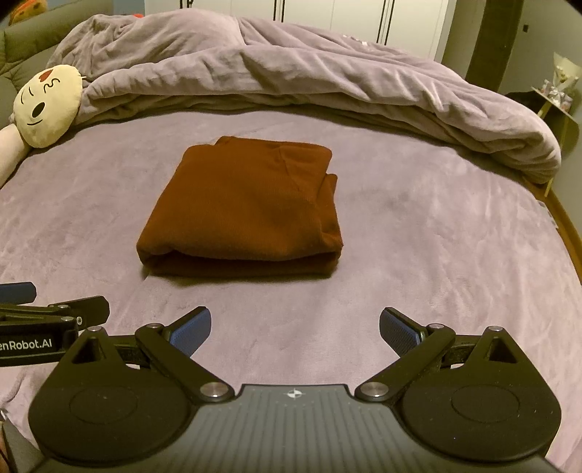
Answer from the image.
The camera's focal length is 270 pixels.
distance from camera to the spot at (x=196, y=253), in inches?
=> 10.4 inches
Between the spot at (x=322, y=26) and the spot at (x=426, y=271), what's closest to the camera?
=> The spot at (x=426, y=271)
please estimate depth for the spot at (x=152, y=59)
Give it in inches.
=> 23.8 inches
